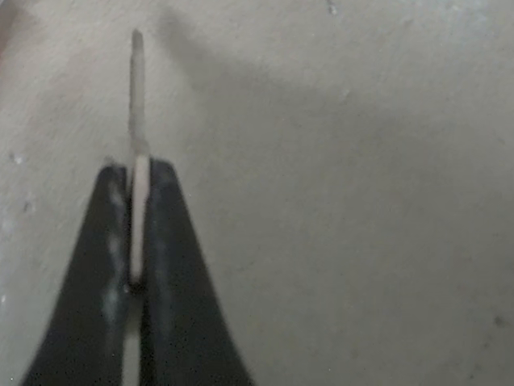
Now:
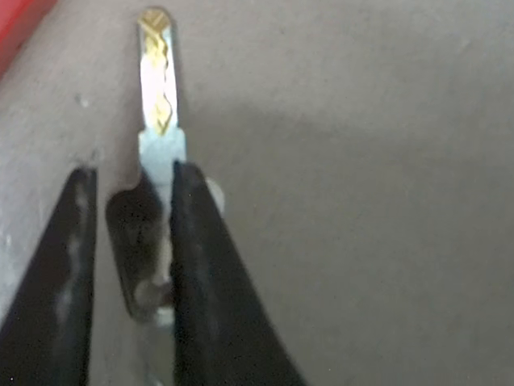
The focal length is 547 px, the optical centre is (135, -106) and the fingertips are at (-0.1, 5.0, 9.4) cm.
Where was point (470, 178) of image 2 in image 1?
[350, 210]
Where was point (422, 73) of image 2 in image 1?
[311, 121]
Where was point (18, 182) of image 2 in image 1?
out of view
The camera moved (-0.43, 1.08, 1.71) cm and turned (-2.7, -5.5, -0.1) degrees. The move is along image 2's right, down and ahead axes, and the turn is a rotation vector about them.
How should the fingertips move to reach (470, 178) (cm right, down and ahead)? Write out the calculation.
Match in image 1: (350, 210)
Lens distortion: small
With the camera's turn undone = (350, 210) rotated by (2.7, 5.5, 0.1) degrees = (406, 190)
Disparity in x = 406 − 470 = -64 px
Pixels from centre = 406 − 135 = 271 px
Depth = (focal length × move right − pixels from centre × move ahead) ÷ disparity = (547 × (-0.43) − 271 × 1.71) ÷ (-64) = (-235.21 − 463.41) ÷ (-64) = -698.62 ÷ (-64) = 10.9 cm
Right of the camera ≈ 6.7 cm
Down from the camera ≈ 5.3 cm
Offset = (right, down, depth) − fingertips = (6.7, 5.3, 10.9) − (-0.1, 5.0, 9.4) = (6.8, 0.3, 1.5) cm
If I closed now, would that point be between the fingertips? no
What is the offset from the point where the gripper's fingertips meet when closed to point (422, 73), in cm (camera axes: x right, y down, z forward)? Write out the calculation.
Match in image 1: (311, 121)
Lens distortion: small
With the camera's turn undone = (311, 121) rotated by (2.7, 5.5, 0.1) degrees = (367, 99)
Disparity in x = 367 − 422 = -55 px
Pixels from centre = 367 − 135 = 232 px
Depth = (focal length × move right − pixels from centre × move ahead) ÷ disparity = (547 × (-0.43) − 232 × 1.71) ÷ (-55) = (-235.21 − 396.72) ÷ (-55) = -631.93 ÷ (-55) = 11.5 cm
Right of the camera ≈ 6.0 cm
Down from the camera ≈ 3.5 cm
Offset = (right, down, depth) − fingertips = (6.0, 3.5, 11.5) − (-0.1, 5.0, 9.4) = (6.1, -1.5, 2.1) cm
If I closed now, would that point be between the fingertips? no
